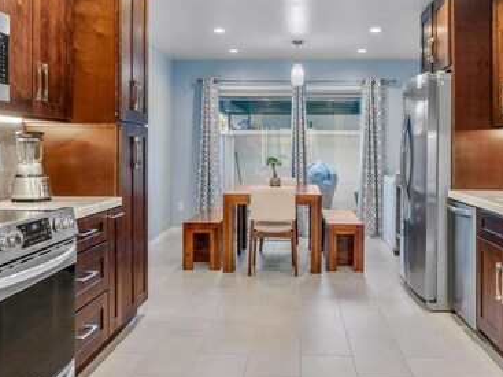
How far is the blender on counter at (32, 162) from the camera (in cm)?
273.0
